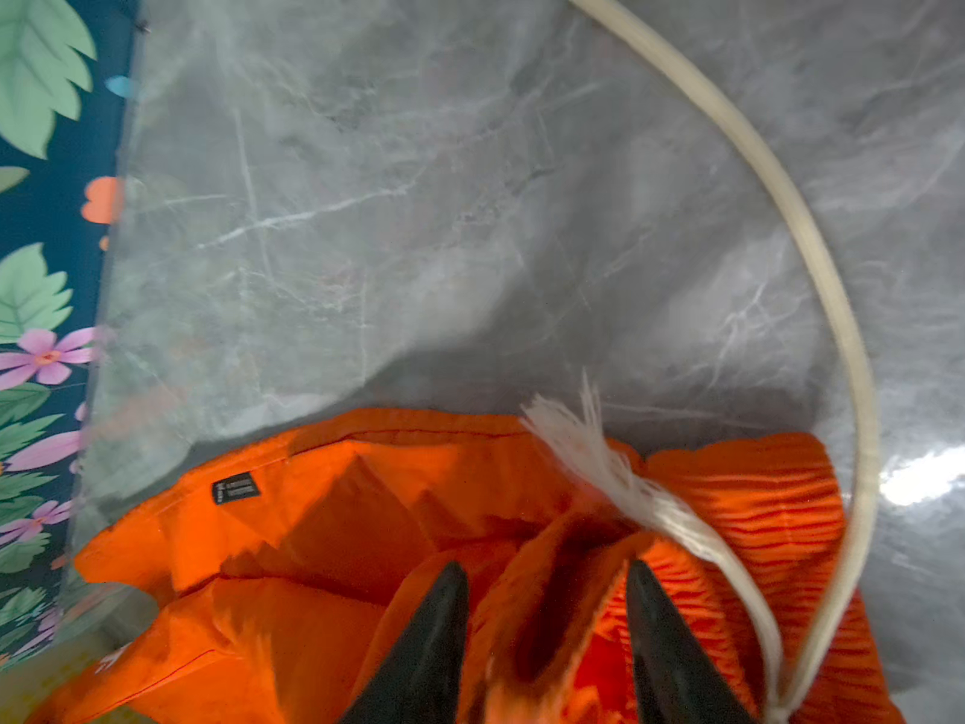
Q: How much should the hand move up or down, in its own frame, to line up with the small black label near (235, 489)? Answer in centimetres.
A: Down by 8.4 cm.
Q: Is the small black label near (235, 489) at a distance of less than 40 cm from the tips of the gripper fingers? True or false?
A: True.
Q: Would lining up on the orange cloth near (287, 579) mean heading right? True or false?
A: False.
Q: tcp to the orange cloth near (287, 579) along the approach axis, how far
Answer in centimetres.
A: About 9.3 cm.
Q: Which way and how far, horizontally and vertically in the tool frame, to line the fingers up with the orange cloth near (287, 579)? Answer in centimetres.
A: Left by 14.5 cm; down by 12.9 cm.
